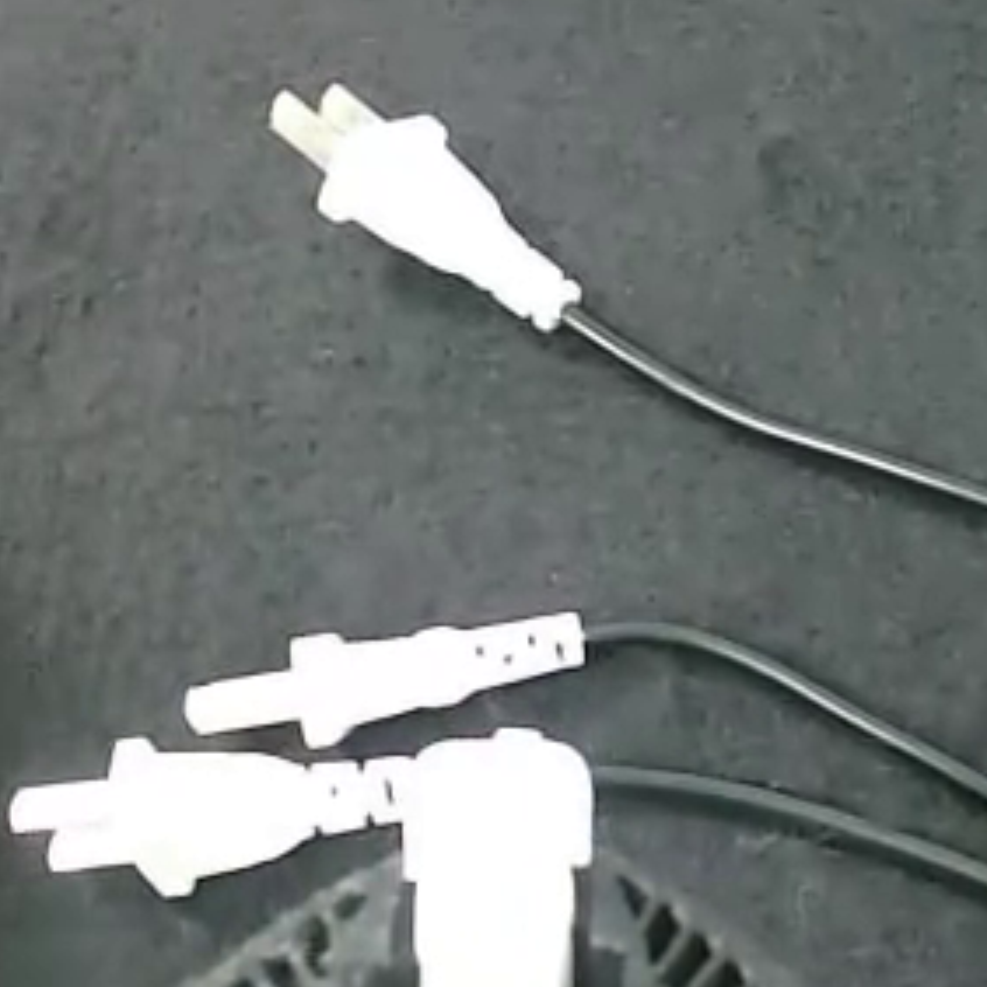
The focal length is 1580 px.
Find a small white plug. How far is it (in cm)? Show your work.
Position in the image: (341, 687)
Opposite edges: (185, 703), (565, 670)
Apparent size = √((565 - 185)² + (703 - 670)²) = 381 px
Physical size ≈ 5.2 cm
Depth = focal length × physical size / apparent size = 1580 × 5.2 / 381 = 21.6 cm
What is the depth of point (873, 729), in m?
0.20
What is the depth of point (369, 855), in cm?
21.6
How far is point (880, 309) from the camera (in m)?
0.23
